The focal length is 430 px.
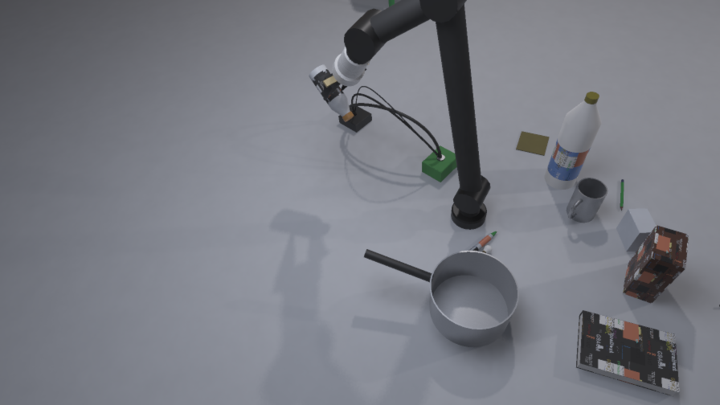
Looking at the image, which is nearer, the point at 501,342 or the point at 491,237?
the point at 501,342

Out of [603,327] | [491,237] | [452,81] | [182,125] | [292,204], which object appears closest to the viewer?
[452,81]

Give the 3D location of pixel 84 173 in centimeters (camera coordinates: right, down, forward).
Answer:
(-97.7, -10.4, 153.4)

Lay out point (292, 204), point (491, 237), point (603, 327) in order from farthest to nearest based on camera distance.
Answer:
point (292, 204)
point (491, 237)
point (603, 327)

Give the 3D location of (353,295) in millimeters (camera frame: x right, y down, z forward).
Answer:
(-16, 244, 1138)

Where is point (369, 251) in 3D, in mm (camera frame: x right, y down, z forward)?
(22, 120, 1047)

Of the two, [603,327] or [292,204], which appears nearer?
[603,327]

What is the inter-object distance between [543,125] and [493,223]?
0.460 meters

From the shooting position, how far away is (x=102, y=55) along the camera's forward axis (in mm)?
2035

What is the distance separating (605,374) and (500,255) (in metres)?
0.359

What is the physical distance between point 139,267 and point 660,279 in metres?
1.351

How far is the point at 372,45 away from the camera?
0.876 meters

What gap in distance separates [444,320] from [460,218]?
13.44 inches

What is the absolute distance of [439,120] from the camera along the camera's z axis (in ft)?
5.020

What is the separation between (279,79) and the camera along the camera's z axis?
69.86 inches

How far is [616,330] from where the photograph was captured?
0.987 m

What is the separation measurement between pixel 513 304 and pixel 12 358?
1.272 meters

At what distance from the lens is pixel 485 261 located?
3.499ft

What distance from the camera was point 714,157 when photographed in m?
1.310

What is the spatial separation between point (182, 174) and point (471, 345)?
1.076 m

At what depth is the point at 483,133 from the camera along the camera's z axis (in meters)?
1.467

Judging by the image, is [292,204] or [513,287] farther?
[292,204]

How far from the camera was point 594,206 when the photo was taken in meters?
1.153
